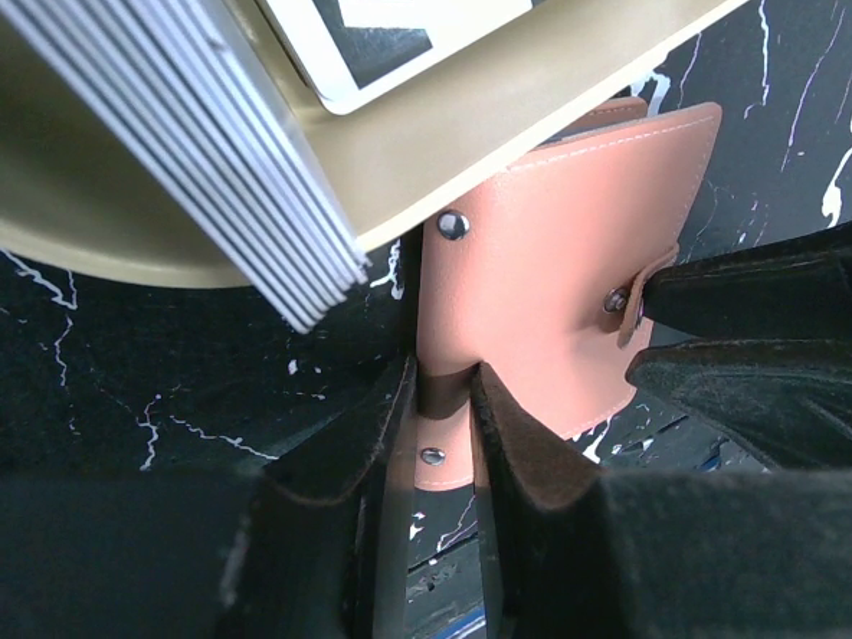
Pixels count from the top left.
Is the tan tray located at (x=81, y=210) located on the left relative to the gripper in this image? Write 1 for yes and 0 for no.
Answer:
1
